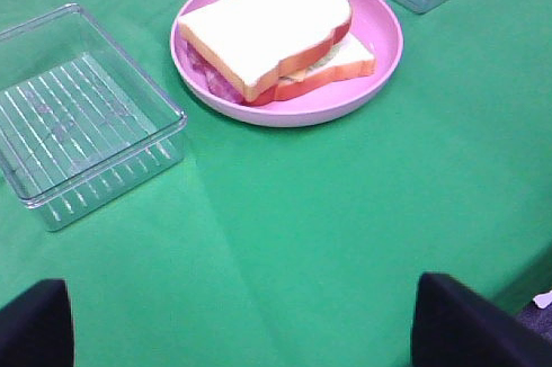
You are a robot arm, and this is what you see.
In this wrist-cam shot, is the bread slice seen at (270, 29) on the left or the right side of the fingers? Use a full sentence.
The lateral correction needed for the bread slice seen at (270, 29) is to the right.

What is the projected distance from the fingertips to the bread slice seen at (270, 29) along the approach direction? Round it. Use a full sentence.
To be level with the bread slice seen at (270, 29), the gripper must still advance 41 cm.

